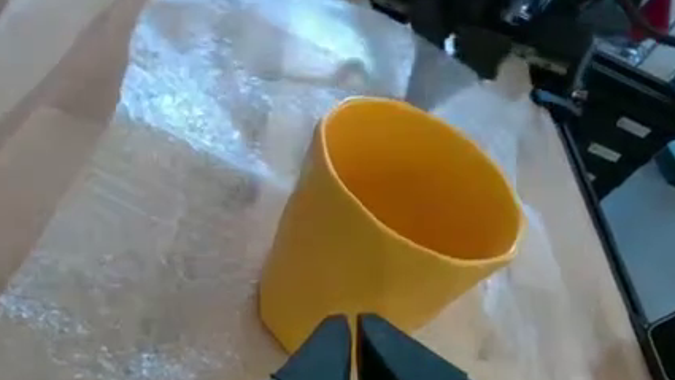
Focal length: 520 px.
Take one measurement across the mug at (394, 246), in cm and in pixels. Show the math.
Actual size ≈ 7.8 cm
Edge pixels: (286, 203), (482, 281)
Size in pixels = √((482 − 286)² + (281 − 203)²) = 211 px
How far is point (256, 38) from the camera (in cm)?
40.5
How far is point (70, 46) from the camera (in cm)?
31.7
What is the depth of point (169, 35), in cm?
36.4
